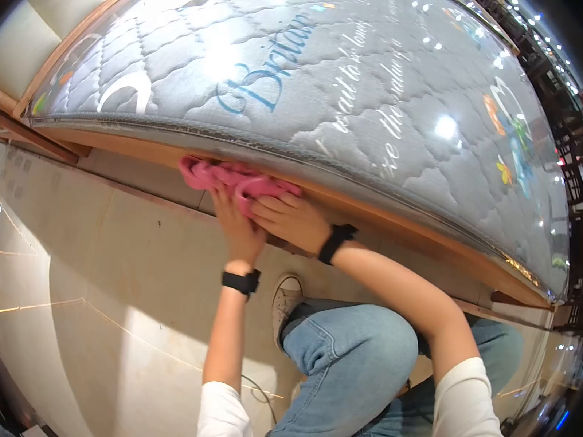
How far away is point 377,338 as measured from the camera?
217mm

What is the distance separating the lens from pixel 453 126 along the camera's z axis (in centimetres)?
28.8

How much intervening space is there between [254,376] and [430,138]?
78.2cm

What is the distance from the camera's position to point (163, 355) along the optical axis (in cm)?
60.0

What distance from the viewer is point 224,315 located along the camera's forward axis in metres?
0.328

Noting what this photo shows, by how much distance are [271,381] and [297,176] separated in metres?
0.672

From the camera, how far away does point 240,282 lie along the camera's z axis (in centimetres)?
34.7

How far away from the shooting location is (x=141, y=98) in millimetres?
256

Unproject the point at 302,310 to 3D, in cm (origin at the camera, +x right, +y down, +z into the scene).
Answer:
(2.8, 22.1, 51.1)

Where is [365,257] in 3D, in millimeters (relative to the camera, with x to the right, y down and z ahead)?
(101, 52, 292)

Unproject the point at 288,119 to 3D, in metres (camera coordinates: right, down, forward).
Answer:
(-0.002, -0.120, 0.255)

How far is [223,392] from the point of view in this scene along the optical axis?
24.5cm

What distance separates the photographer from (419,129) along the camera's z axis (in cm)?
27.4

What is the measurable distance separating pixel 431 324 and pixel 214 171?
1.177 feet

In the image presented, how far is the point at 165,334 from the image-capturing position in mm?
603

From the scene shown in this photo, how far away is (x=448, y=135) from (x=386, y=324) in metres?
0.303
